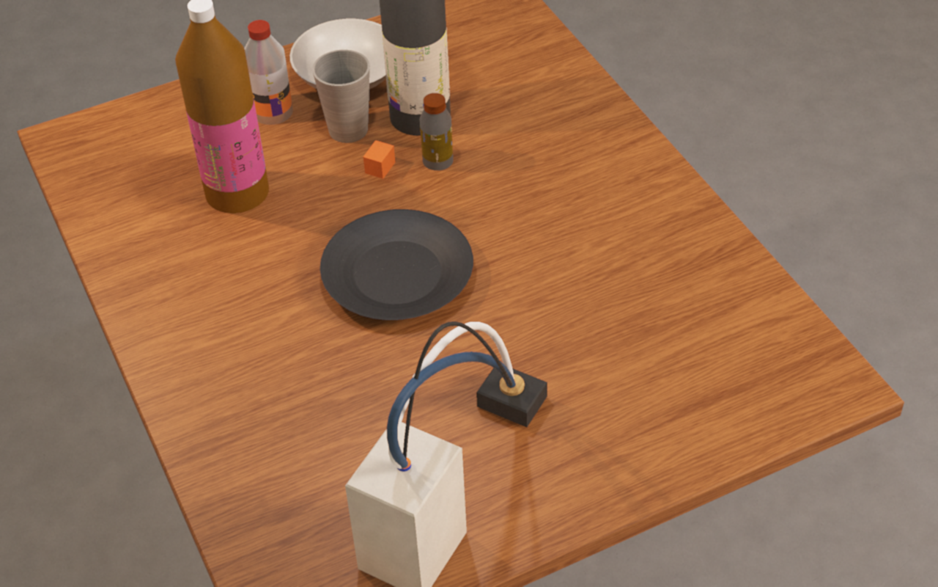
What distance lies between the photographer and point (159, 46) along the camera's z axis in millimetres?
3665

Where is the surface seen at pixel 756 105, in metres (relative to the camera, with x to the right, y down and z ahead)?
(0.673, -0.440, 3.446)

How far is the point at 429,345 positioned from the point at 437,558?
0.888 ft

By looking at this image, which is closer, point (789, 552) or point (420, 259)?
point (420, 259)

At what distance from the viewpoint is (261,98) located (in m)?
2.08

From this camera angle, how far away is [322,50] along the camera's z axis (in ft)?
7.24

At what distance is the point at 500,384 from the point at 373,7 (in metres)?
2.20

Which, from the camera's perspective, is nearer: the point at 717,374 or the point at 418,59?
the point at 717,374

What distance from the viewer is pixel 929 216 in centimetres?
318.1

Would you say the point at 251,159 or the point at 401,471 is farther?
the point at 251,159

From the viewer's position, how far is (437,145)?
2006 millimetres

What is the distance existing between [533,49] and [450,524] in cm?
89.6

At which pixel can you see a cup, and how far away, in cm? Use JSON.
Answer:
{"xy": [344, 93], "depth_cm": 200.7}

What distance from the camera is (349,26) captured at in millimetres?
2215

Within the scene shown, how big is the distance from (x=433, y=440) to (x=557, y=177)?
0.61 metres

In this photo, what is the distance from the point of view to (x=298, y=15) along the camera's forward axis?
373.6cm

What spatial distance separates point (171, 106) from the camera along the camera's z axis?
2151mm

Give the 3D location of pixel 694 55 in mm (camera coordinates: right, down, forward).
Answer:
(547, -578, 3578)
